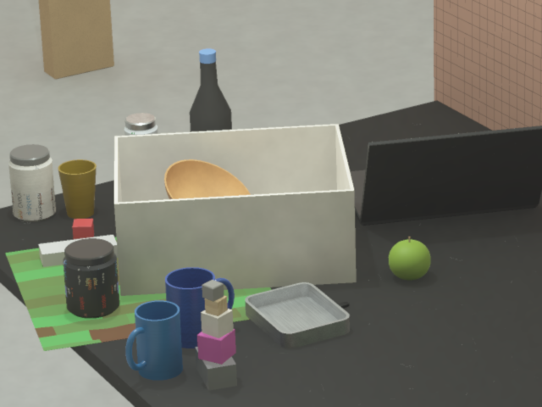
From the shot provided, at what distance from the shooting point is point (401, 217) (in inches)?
157.66

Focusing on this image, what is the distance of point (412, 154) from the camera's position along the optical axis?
388.1 cm

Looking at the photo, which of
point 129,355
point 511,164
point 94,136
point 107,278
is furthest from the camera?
point 94,136

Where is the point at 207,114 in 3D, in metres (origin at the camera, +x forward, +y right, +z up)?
(3.995, -0.114, 0.160)

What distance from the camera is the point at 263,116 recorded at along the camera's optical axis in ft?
20.976

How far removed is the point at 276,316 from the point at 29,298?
0.430 metres

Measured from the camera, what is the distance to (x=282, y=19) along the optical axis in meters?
7.156

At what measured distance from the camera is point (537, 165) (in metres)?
3.961

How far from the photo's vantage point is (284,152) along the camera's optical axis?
13.140 ft

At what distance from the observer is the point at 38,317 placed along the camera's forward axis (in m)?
3.709

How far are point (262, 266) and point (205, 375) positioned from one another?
352 mm

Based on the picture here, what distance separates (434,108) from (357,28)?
2569mm

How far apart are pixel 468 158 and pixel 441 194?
3.81 inches

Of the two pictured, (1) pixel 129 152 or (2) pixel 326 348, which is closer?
(2) pixel 326 348

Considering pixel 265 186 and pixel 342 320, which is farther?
pixel 265 186

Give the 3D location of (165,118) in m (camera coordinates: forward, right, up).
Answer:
(6.408, -0.303, 0.244)

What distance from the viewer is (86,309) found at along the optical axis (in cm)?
368.6
